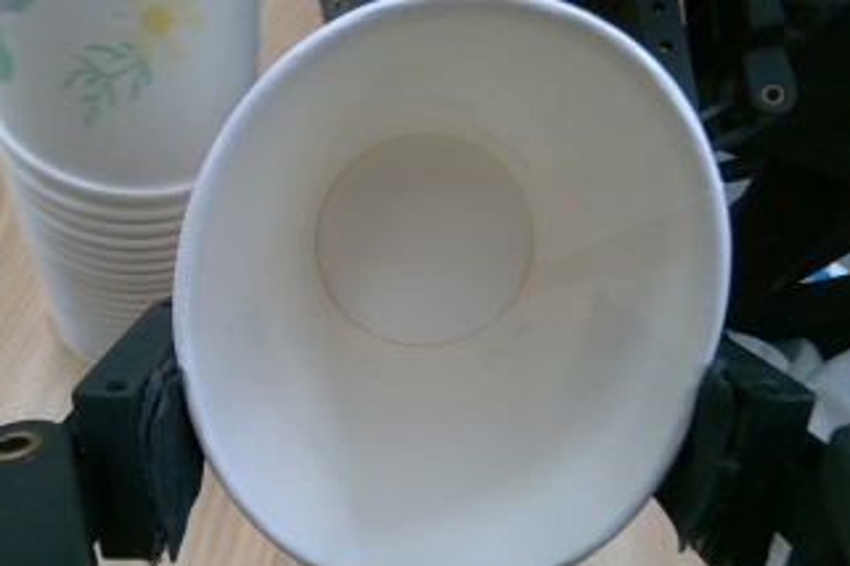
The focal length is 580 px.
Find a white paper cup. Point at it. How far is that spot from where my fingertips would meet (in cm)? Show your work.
Where the fingertips would meet: at (398, 356), depth: about 11.4 cm
White paper cup: at (454, 289), depth: about 12.2 cm
Ahead = object depth - fingertip depth = 12.2 - 11.4 = 0.8 cm
Right of the fingertips: about 1.3 cm
Down from the fingertips: about -1.3 cm
Straight-line distance = sqrt(ahead^2 + right^2 + down^2) = sqrt(0.8^2 + 1.3^2 + (-1.3)^2) = 2.0 cm
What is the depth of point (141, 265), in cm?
16.7
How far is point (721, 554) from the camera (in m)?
0.075
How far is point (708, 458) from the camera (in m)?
0.074
